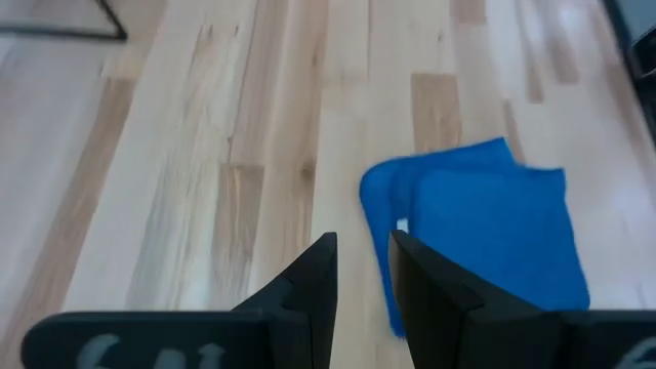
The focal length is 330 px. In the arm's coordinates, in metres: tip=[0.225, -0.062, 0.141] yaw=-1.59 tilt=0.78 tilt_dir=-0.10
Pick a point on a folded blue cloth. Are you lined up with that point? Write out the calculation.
Folded blue cloth: pixel (482, 236)
Spot straight below the gripper: (329, 298)
Gap right in the image: about 0.120 m
Gap up in the image: about 0.045 m
Image right, in the arm's axes = (cos(yaw), sin(yaw)) = (cos(-1.59), sin(-1.59)) = (-0.019, -1.000)
Image up, in the arm's axes = (-sin(yaw), cos(yaw)) = (1.000, -0.019)
Move = gap right * image right + gap up * image up = 0.120 * (-0.019, -1.000) + 0.045 * (1.000, -0.019) = (0.043, -0.121) m
Target = tip + move = (0.225, -0.062) + (0.043, -0.121) = (0.268, -0.183) m
Length of the move = sqrt(0.043^2 + (-0.121)^2) = 0.128 m
Lined up (within 0.02 m)? 0.128 >= 0.02, so no
